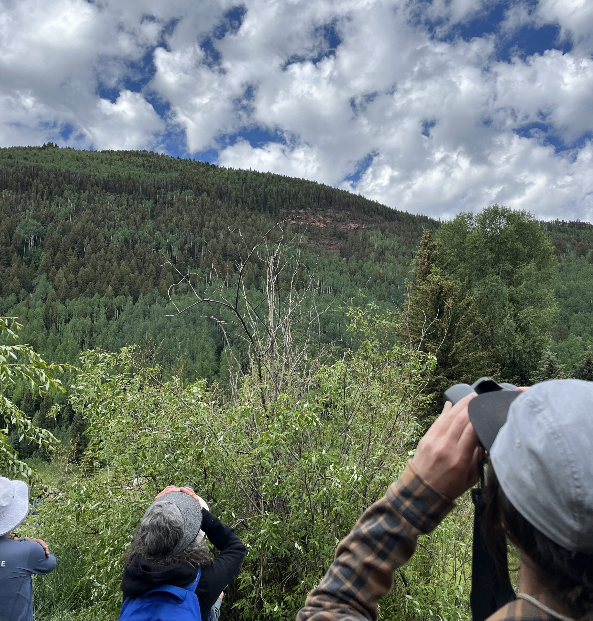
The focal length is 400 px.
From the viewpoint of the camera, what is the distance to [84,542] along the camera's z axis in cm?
474

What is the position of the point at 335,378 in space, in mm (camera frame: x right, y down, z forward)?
(412, 713, 4137)

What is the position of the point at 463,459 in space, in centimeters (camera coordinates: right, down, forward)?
(31, 28, 73)

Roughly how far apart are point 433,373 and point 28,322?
77.8 metres

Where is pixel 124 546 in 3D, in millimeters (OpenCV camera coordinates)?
(-1539, 2117, 3547)

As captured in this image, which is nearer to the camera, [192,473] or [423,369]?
[192,473]

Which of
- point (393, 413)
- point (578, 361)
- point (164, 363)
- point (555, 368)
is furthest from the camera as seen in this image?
point (578, 361)

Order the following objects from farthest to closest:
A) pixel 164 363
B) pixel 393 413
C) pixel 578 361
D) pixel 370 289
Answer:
1. pixel 370 289
2. pixel 578 361
3. pixel 164 363
4. pixel 393 413

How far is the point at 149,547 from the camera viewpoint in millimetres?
1850

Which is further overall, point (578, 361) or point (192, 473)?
point (578, 361)

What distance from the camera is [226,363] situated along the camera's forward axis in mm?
6613

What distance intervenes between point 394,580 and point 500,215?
25933mm

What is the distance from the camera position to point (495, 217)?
24.9 meters

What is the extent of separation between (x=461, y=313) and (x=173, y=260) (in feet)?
48.4

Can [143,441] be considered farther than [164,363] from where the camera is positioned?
No

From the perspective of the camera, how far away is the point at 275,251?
474 centimetres

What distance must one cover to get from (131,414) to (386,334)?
314cm

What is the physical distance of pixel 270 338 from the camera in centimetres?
434

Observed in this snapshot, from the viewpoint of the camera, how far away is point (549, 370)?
20.4 meters

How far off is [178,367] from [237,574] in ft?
8.22

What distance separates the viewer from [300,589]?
347 cm

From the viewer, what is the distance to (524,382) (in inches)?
883

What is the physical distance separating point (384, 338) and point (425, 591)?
2.76 m
